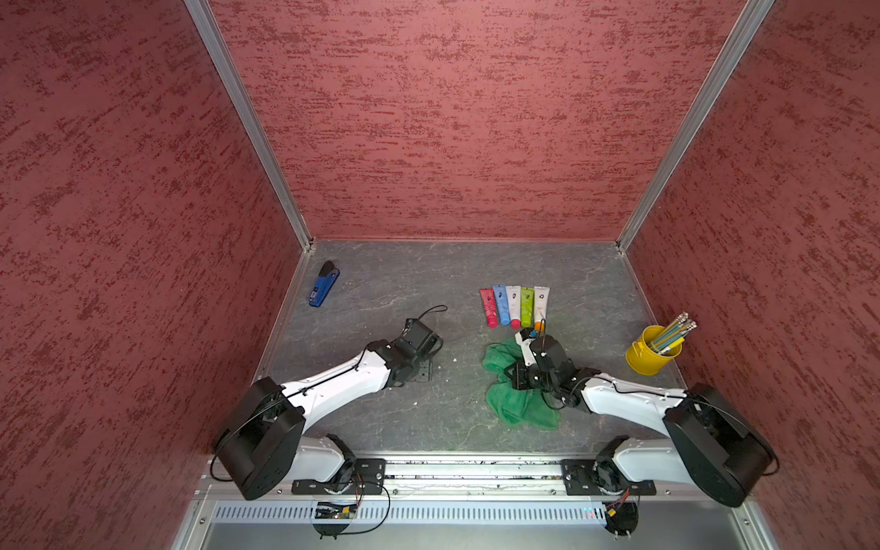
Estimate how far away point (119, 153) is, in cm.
56.0
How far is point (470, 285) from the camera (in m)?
1.11
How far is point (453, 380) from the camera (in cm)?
90.3
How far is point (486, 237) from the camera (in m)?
1.26
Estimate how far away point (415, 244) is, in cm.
122.9
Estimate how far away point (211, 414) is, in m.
0.78
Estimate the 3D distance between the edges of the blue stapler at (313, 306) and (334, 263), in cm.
15.9
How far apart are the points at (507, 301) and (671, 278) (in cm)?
50.1
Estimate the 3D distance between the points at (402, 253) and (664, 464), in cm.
92.5
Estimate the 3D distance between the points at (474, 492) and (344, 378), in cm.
45.0
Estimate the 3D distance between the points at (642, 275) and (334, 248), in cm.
110.5
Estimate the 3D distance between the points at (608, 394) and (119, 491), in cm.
85.6
